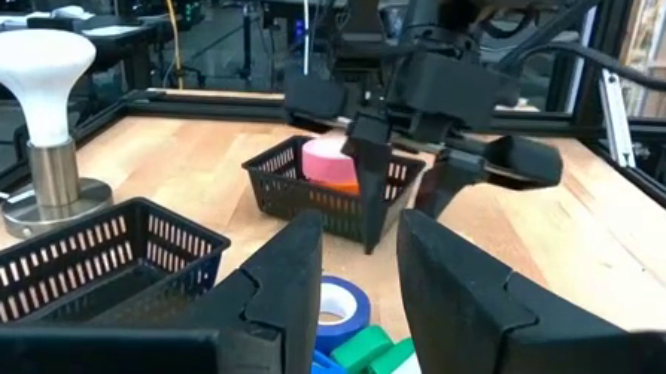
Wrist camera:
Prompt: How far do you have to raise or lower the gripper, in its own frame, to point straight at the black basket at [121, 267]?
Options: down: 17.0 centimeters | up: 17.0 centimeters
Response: down: 17.0 centimeters

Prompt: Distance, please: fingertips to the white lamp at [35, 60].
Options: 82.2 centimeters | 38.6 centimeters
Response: 38.6 centimeters

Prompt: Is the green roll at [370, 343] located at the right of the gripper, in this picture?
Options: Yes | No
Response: Yes

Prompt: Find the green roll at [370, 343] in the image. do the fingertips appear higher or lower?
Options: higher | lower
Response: higher

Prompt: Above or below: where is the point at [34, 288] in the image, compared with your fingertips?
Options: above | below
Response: below

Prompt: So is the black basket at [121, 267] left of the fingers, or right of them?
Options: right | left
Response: left

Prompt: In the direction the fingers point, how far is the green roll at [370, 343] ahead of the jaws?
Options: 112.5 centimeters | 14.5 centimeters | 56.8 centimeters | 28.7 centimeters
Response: 14.5 centimeters

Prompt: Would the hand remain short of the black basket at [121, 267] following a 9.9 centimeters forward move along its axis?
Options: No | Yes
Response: Yes

